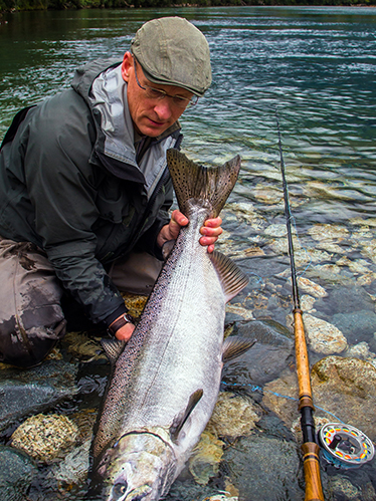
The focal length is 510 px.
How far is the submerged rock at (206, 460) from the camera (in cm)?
265.4
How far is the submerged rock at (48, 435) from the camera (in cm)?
270.1
